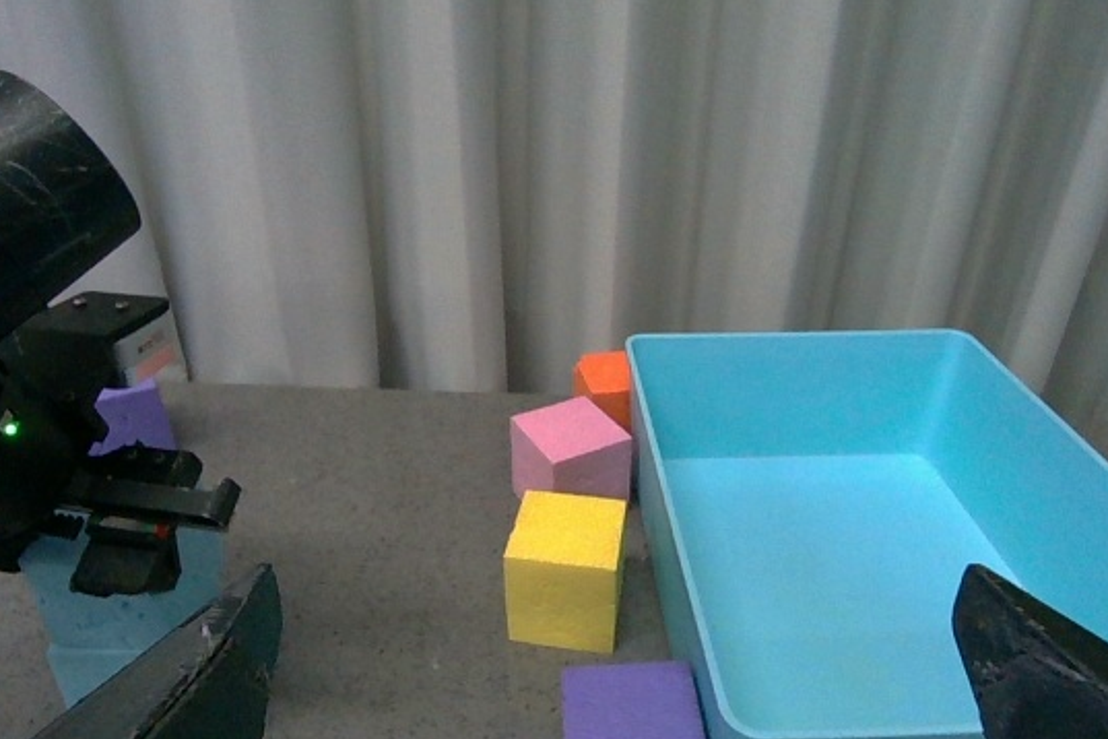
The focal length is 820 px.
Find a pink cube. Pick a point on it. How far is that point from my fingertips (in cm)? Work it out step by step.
Where the fingertips would meet: pixel (598, 586), depth ≈ 10.0 cm
Pink cube: pixel (566, 448), depth ≈ 51.1 cm
Forward = object depth - fingertip depth = 51.1 - 10.0 = 41.1 cm
Right of the fingertips ≈ 1.2 cm
Down from the fingertips ≈ 0.7 cm
Total distance = sqrt(forward^2 + right^2 + down^2) = sqrt(41.1^2 + 1.2^2 + 0.7^2) = 41.1 cm
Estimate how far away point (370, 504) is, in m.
0.568
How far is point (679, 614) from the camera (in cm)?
39.0
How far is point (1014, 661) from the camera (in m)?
0.088
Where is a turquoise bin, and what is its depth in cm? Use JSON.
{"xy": [828, 475], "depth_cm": 59.1}
